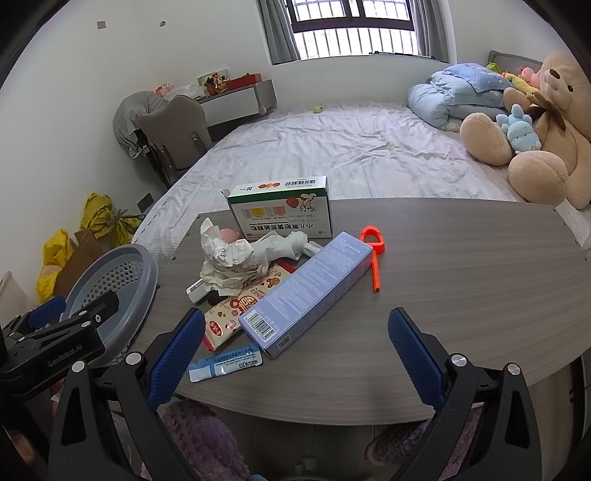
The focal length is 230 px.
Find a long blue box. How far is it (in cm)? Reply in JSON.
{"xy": [308, 291], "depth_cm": 21.3}
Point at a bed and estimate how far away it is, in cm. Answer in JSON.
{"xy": [351, 148], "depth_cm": 73.7}
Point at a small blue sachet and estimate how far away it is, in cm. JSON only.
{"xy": [225, 365], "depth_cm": 20.1}
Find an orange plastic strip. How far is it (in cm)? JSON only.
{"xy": [375, 259], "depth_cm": 25.2}
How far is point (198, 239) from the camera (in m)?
0.36
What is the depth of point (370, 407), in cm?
15.3
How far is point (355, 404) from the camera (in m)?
0.16
